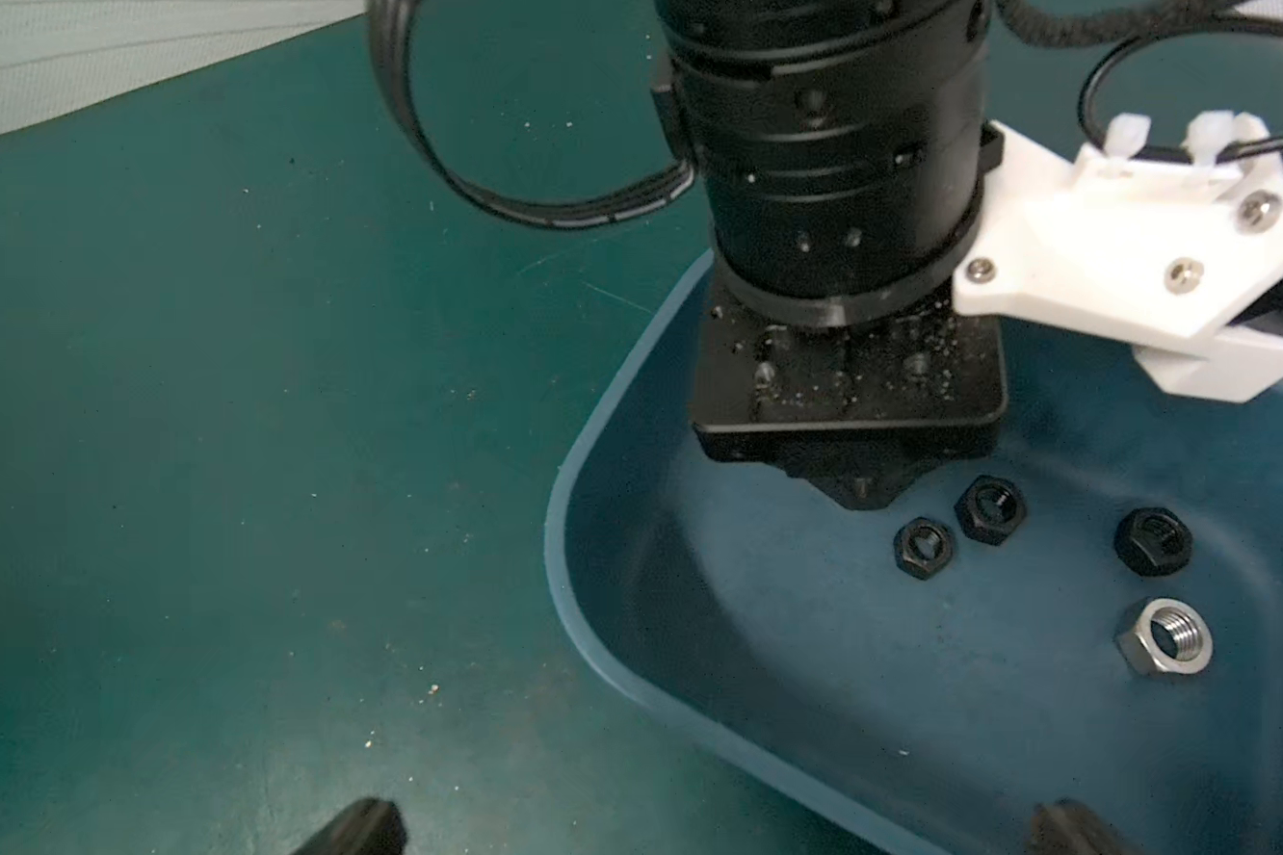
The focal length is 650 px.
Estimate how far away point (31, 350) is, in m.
0.289
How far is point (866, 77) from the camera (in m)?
0.103
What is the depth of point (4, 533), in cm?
25.0
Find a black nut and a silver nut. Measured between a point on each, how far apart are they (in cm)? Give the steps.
Black nut: pixel (1149, 535), depth: about 23.9 cm
Silver nut: pixel (1162, 643), depth: about 22.8 cm
Difference in the image plane: about 3.4 cm
Depth difference = 23.9 - 22.8 = 1.1 cm
Straight-line distance = sqrt(difference in the image plane^2 + depth difference^2) = sqrt(3.4^2 + 1.1^2) = 3.6 cm
